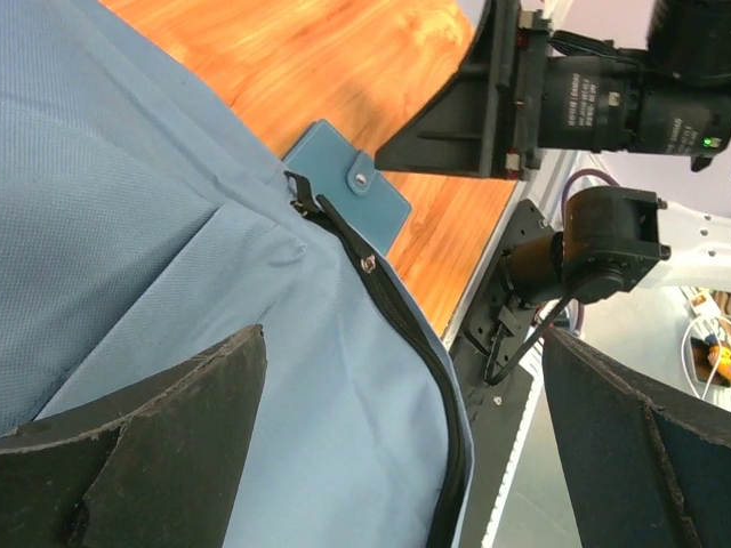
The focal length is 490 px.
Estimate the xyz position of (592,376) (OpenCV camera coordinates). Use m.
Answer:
(0.051, 0.023, 0.106)

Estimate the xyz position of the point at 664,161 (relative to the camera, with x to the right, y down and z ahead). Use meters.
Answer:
(0.416, -0.158, 0.653)

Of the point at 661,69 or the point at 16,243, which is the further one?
the point at 661,69

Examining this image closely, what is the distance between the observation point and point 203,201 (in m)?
0.207

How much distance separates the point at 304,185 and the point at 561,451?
0.216 meters

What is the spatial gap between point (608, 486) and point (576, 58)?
254 mm

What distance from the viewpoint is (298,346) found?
260 mm

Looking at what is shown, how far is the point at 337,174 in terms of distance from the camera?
15.10 inches

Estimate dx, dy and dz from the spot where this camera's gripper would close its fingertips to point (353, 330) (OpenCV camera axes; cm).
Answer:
(-1.8, 1.5, 15.3)

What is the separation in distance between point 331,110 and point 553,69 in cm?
19.9

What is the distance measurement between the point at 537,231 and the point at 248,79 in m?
0.335

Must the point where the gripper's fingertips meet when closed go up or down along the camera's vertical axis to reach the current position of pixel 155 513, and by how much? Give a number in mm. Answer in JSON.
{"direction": "down", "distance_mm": 22}

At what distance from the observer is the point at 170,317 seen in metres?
0.194

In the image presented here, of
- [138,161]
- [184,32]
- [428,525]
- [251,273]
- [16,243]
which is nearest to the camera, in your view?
[16,243]

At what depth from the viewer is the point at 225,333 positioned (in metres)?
0.225

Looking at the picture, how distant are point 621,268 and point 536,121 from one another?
0.171 metres

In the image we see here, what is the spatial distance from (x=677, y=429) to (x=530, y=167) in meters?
0.247

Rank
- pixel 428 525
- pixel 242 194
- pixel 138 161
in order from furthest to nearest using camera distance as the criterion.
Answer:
pixel 428 525, pixel 242 194, pixel 138 161

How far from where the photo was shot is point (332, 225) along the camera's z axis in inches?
11.45

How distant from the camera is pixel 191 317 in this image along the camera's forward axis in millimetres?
204

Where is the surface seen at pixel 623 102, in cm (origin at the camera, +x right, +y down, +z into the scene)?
(14.6, -9.8, 26.8)

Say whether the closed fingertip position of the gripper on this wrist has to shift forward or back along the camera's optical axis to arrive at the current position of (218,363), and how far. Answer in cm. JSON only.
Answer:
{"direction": "back", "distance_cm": 3.4}

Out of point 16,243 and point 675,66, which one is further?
point 675,66

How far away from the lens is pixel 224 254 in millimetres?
211

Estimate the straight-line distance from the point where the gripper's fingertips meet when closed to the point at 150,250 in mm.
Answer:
104

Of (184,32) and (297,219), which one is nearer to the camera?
(297,219)

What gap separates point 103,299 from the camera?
0.180 metres
